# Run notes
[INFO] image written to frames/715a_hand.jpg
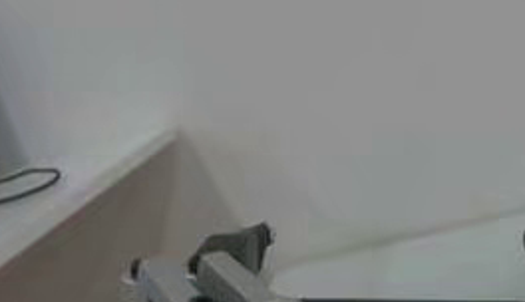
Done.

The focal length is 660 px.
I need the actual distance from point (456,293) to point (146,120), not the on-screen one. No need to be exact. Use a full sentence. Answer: Between point (456,293) and point (146,120), the distance is 420 mm.
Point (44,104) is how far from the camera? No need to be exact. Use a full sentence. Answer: From the lens, point (44,104) is about 865 mm away.
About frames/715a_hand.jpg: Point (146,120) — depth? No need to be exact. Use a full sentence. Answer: Point (146,120) is at a depth of 827 mm.
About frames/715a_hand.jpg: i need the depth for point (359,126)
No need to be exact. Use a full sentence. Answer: The image puts point (359,126) at a depth of 746 mm.
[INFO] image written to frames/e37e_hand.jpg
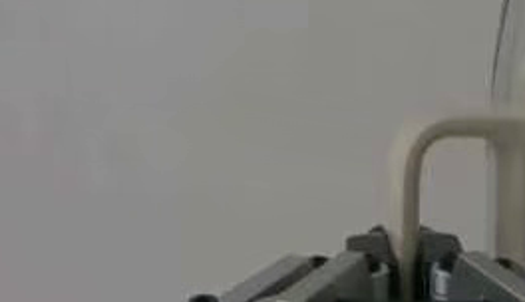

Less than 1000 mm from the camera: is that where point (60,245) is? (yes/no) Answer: yes
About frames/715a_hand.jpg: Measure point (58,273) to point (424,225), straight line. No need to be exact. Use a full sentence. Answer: distance from point (58,273) to point (424,225) is roughly 496 mm
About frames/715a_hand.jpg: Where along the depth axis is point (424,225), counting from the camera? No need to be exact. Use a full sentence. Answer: The image puts point (424,225) at a depth of 756 mm.
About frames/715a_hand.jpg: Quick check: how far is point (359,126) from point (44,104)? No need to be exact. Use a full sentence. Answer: Taking depth into account, point (359,126) and point (44,104) are 396 mm apart.
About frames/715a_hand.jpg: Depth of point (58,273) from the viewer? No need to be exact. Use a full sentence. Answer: From the lens, point (58,273) is about 946 mm away.
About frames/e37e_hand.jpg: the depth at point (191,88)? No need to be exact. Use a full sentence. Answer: In camera coordinates, point (191,88) has a depth of 644 mm.
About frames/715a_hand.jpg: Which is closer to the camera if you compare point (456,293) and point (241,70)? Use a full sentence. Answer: Between point (456,293) and point (241,70), the one more in the foreground is point (456,293).
